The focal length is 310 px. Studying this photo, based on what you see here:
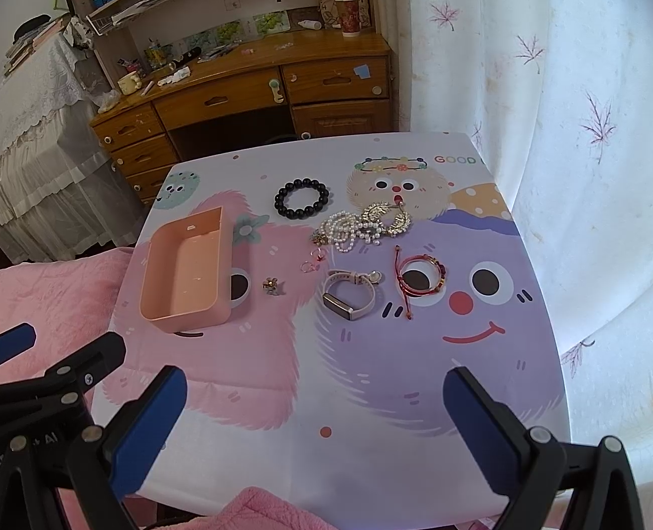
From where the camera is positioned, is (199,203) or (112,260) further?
(112,260)

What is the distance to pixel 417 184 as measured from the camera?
0.496 meters

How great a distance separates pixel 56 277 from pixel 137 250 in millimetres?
515

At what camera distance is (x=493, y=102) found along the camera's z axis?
39.4 centimetres

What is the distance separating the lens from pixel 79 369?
3.69 inches

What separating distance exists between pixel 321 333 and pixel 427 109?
1.798ft

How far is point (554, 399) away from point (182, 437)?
0.468 m

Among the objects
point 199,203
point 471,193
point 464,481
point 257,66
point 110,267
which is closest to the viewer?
point 464,481

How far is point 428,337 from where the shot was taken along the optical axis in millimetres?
348

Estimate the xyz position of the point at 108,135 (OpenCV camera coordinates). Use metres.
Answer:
(-0.903, -0.560, 0.963)

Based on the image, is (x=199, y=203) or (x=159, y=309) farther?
(x=199, y=203)

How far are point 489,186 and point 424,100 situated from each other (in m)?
0.262

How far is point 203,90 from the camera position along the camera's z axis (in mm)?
875

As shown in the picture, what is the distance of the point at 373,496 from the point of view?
255mm

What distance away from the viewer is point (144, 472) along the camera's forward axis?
6.4 cm

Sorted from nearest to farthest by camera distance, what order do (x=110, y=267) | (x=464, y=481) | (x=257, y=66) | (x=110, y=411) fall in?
(x=464, y=481)
(x=110, y=411)
(x=110, y=267)
(x=257, y=66)

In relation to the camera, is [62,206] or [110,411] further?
[62,206]

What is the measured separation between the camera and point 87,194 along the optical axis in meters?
1.072

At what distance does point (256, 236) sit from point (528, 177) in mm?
420

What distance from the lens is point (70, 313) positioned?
59.9 centimetres

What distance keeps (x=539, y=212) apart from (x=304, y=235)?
1.130 feet

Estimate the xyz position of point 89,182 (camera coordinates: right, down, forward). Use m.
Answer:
(-1.071, -0.392, 1.054)

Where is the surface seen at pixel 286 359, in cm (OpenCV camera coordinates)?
(-4.8, 11.4, 35.6)
